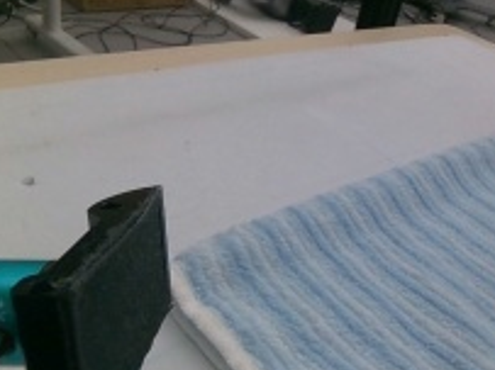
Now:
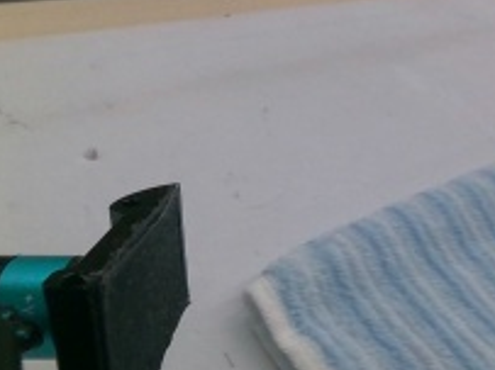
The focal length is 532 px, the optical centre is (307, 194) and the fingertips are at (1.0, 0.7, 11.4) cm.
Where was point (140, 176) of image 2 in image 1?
[71, 196]
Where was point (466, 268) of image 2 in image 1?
[353, 253]
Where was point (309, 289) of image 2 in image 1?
[212, 270]
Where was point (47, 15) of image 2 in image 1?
out of view
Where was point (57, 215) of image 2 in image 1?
out of view
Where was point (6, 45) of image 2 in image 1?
out of view
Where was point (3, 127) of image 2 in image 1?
out of view
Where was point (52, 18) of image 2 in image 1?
out of view
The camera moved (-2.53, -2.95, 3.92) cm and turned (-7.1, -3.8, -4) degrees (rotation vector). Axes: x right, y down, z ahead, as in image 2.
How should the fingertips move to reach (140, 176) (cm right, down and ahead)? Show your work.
In image 1: (71, 196)
Lens distortion: small
Corrected for the turn = (71, 196) rotated by (7.1, 3.8, 4) degrees = (113, 116)
Disparity in y = 116 − 176 = -60 px
Pixels from centre = 116 − 194 = -78 px
Depth = (focal length × move down − pixels from centre × move ahead) / disparity = (532 × (-2.95) − (-78) × 3.92) / (-60) = (-1569.4 − (-305.76)) / (-60) = -1263.64 / (-60) = 21.1 cm
Right of the camera = (x − centre x) × depth / focal length = (140 − 307) × 21.1 / 532 = -6.6 cm
Down from the camera = (y − centre y) × depth / focal length = (176 − 194) × 21.1 / 532 = -0.7 cm
From the fingertips = (right, down, depth) − fingertips = (-6.6, -0.7, 21.1) − (1.0, 0.7, 11.4) = (-7.6, -1.4, 9.7) cm
Would closing now pinch that exact spot? no
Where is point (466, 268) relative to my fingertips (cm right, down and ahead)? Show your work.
In image 1: (353, 253)
Lens distortion: small
Corrected for the turn = (353, 253) rotated by (7.1, 3.8, 4) degrees = (386, 191)
Disparity in x = 386 − 466 = -80 px
Pixels from centre = 386 − 307 = 79 px
Depth = (focal length × move right − pixels from centre × move ahead) / disparity = (532 × (-2.53) − 79 × 3.92) / (-80) = (-1345.96 − 309.68) / (-80) = -1655.64 / (-80) = 20.7 cm
Right of the camera = (x − centre x) × depth / focal length = (466 − 307) × 20.7 / 532 = 6.2 cm
Down from the camera = (y − centre y) × depth / focal length = (268 − 194) × 20.7 / 532 = 2.9 cm
From the fingertips = (right, down, depth) − fingertips = (6.2, 2.9, 20.7) − (1.0, 0.7, 11.4) = (5.2, 2.2, 9.3) cm
Would closing now pinch that exact spot? no
